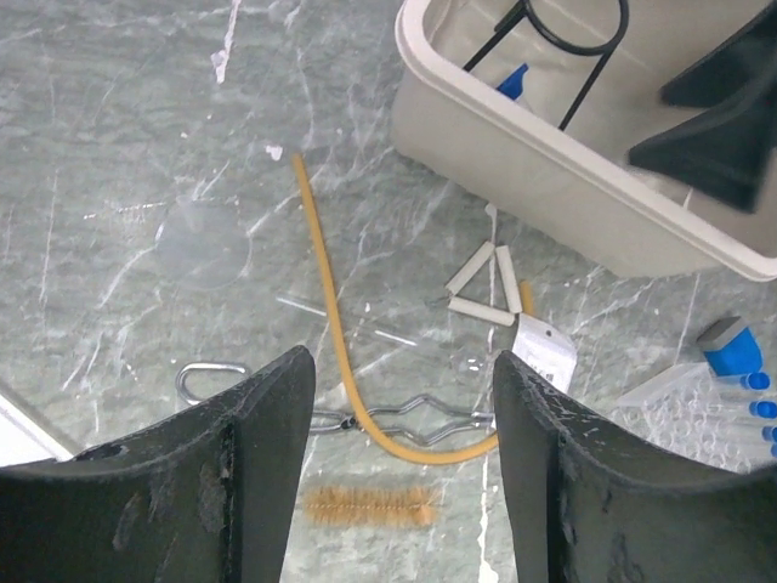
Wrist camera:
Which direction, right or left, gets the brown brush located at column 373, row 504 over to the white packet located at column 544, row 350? right
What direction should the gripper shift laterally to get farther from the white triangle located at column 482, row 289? left
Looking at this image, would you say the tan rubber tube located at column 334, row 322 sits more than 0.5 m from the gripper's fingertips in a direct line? no
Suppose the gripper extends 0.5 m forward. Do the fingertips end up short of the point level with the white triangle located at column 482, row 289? no
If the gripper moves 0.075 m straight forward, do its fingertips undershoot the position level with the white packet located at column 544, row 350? yes
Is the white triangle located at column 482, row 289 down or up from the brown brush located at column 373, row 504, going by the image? up
